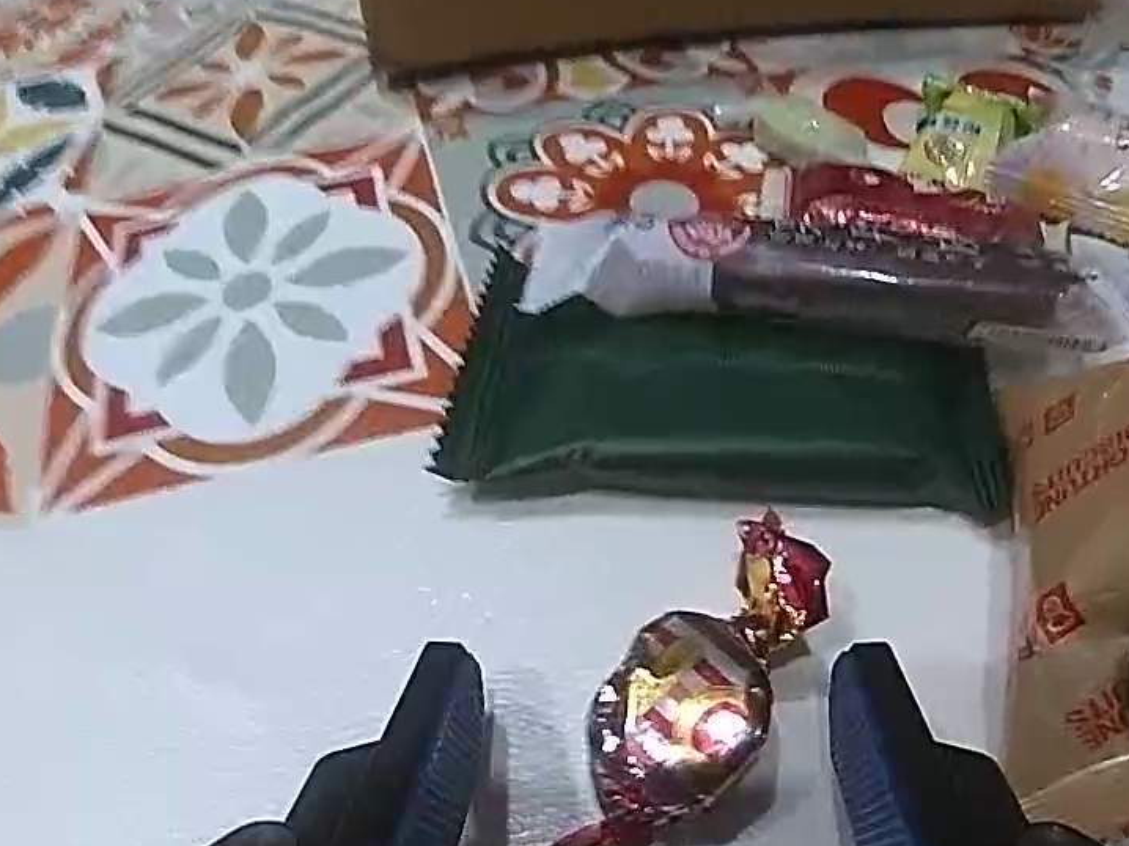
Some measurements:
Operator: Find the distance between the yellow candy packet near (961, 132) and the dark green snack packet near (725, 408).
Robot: 10.7 centimeters
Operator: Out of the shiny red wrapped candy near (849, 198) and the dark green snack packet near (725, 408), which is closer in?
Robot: the dark green snack packet
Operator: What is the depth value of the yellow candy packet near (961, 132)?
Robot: 21.1 centimeters
